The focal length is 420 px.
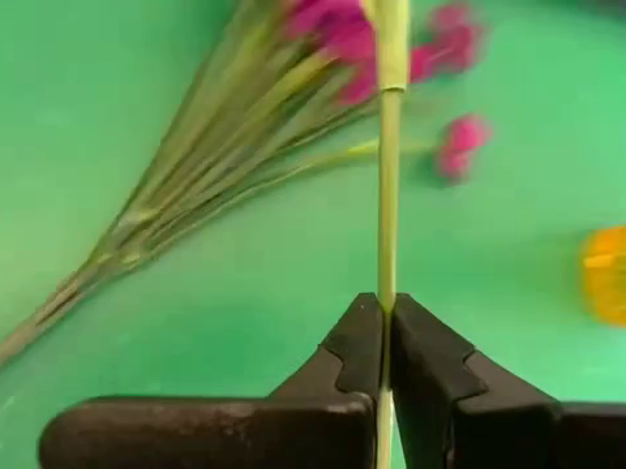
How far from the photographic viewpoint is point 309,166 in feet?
0.645

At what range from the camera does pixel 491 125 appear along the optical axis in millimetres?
236

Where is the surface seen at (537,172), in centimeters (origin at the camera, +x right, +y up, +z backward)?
(13.3, 3.7, -24.4)

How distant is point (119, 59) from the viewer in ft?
0.573

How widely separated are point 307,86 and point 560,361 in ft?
0.670

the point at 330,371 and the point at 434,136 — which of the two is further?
the point at 434,136

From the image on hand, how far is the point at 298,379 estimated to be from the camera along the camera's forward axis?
63 mm

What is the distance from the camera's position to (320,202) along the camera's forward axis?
0.643 ft

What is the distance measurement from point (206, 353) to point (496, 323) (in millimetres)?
149

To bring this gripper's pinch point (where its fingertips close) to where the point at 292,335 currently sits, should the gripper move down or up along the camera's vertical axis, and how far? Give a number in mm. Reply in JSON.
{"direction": "down", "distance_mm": 24}

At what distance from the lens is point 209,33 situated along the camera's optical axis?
0.619ft

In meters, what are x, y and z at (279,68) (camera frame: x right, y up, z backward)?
(-0.014, 0.073, -0.186)

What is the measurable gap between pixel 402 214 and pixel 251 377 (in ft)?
0.343

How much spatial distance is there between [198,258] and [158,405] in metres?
0.143

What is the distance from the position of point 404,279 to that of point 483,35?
0.501 feet

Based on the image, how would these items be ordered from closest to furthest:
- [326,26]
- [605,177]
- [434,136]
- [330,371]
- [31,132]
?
[330,371], [31,132], [326,26], [434,136], [605,177]

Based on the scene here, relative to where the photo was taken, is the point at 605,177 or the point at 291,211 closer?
the point at 291,211

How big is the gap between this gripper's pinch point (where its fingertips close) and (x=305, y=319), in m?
0.082

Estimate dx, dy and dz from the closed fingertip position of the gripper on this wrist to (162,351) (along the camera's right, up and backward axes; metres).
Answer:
(-0.073, -0.025, -0.057)

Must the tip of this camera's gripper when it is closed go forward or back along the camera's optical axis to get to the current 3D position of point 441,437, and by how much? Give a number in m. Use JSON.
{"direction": "back", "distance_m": 0.054}

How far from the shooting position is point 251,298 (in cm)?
18.0

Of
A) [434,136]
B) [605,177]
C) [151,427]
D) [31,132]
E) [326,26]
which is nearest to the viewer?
[151,427]

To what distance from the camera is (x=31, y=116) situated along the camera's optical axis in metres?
0.161

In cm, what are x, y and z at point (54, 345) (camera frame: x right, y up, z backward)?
(-9.3, -4.0, -15.4)

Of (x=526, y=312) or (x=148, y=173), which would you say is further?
(x=526, y=312)

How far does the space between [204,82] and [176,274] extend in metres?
0.082

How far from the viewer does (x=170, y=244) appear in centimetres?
17.2
